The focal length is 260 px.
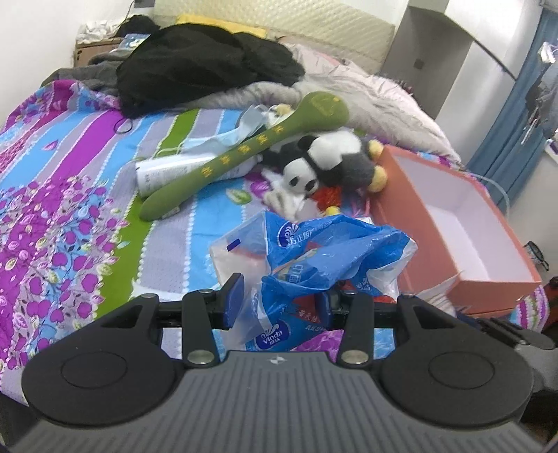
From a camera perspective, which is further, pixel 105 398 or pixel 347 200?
pixel 347 200

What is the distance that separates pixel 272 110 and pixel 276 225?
0.43 meters

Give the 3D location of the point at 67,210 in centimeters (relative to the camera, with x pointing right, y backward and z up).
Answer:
(-33.6, -31.4, 1.4)

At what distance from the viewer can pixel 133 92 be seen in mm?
522

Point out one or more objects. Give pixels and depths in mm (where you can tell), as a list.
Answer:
- light blue face mask [237, 129]: 422 mm
- grey furry blanket [366, 94]
- green plush spoon [244, 150]: 422 mm
- black garment [202, 66]: 540 mm
- open orange box [419, 223]: 361 mm
- white bottle [164, 171]: 381 mm

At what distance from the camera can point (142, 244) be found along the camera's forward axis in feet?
1.03

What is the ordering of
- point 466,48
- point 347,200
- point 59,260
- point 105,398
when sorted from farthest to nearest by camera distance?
point 466,48 → point 347,200 → point 59,260 → point 105,398

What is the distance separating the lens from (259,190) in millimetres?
467

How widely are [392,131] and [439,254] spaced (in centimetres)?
59.0

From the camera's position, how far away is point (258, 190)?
1.531ft

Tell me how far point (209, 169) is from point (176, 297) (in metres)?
0.21

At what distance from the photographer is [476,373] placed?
1.67 inches

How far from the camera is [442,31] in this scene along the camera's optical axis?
1450 millimetres

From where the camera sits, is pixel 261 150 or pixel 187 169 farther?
pixel 261 150

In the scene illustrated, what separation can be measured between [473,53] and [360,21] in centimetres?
93.4

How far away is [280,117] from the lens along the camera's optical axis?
0.49m

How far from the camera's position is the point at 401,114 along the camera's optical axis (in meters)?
0.94

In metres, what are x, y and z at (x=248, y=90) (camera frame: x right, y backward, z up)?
(-0.082, -0.636, 0.343)
